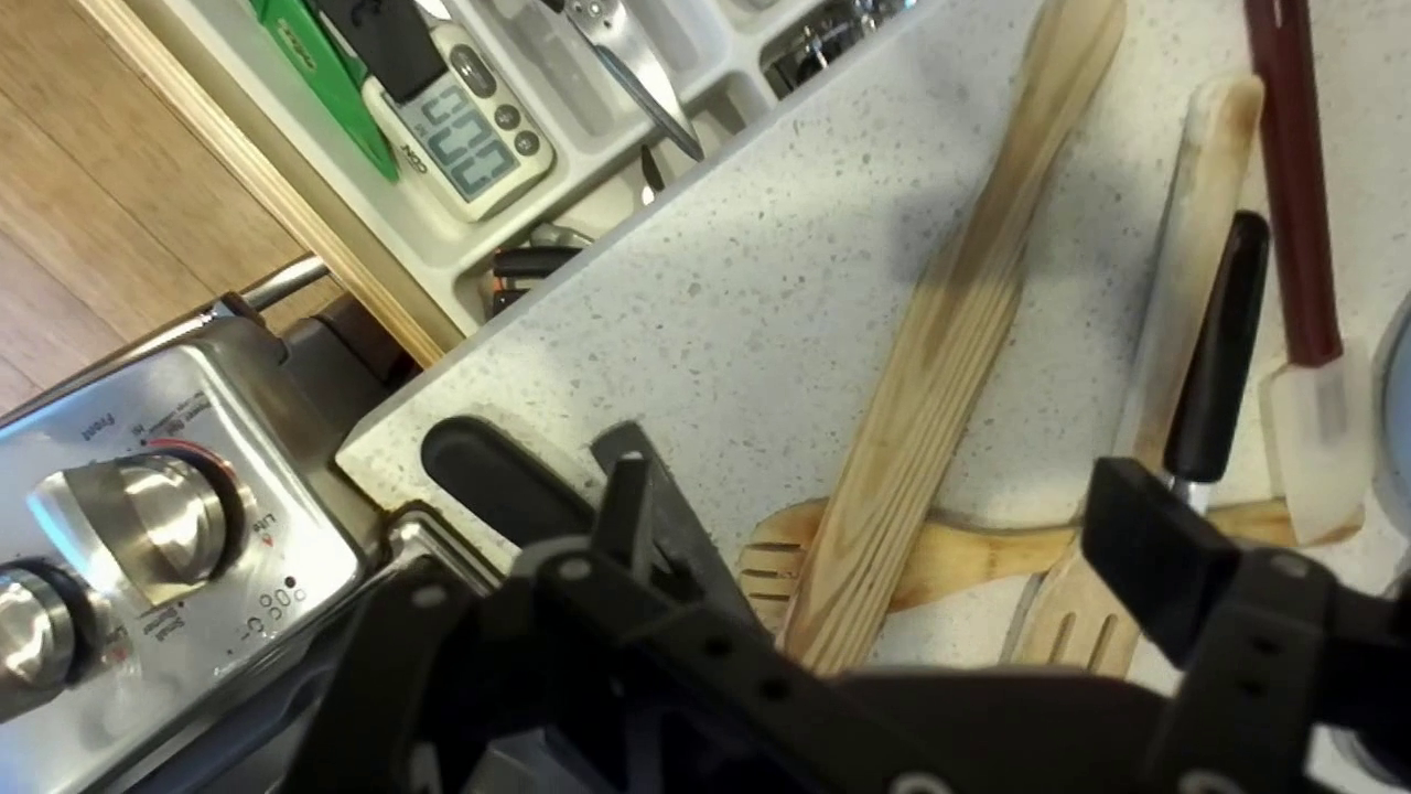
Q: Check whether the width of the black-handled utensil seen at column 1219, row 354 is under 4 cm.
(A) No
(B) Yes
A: (B)
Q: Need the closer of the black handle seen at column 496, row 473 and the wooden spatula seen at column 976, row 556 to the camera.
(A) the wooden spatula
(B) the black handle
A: (B)
